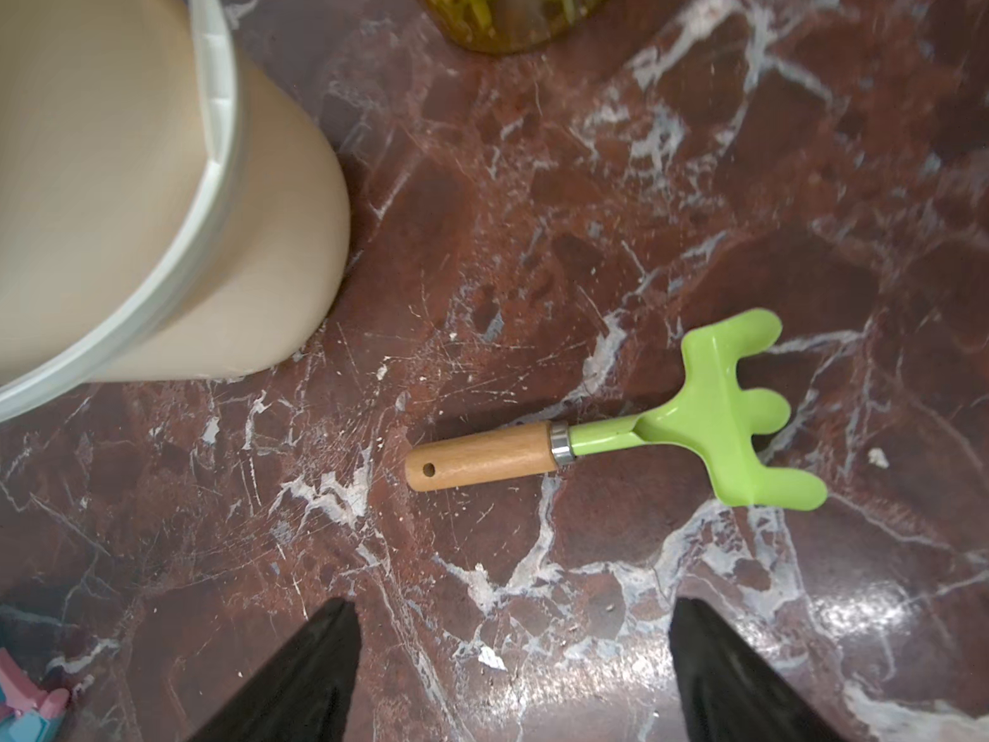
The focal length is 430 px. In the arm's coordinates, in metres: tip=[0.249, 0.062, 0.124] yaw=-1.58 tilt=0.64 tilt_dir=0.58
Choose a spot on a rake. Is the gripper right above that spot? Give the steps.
Rake: pixel (609, 443)
Spot straight below the gripper: (611, 498)
Offset right in the image ≈ 0.002 m
Offset up in the image ≈ 0.026 m
Image right, in the arm's axes = (cos(yaw), sin(yaw)) = (cos(-1.58), sin(-1.58)) = (-0.009, -1.000)
Image up, in the arm's axes = (-sin(yaw), cos(yaw)) = (1.000, -0.009)
Move = offset right · image right + offset up · image up = 0.002 · (-0.009, -1.000) + 0.026 · (1.000, -0.009) = (0.026, -0.002) m
Target = tip + move = (0.249, 0.062) + (0.026, -0.002) = (0.275, 0.060) m
Distance to move = √(0.026² + (-0.002)²) = 0.026 m
Lined up (within 0.02 m)? 0.026 ≥ 0.02, so no
